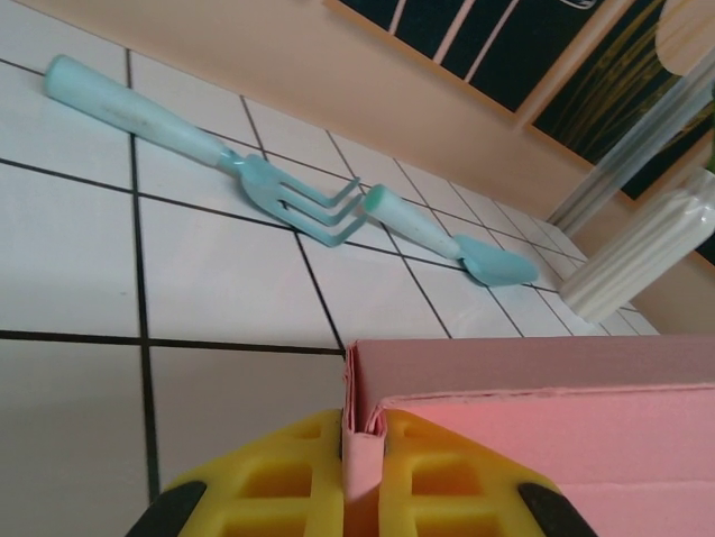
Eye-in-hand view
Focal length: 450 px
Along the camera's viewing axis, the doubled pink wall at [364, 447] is 6 cm out.
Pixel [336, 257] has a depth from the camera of 30 cm.
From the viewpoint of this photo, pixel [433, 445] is 7 cm away.
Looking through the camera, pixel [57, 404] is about 14 cm away.
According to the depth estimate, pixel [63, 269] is 18 cm from the camera.
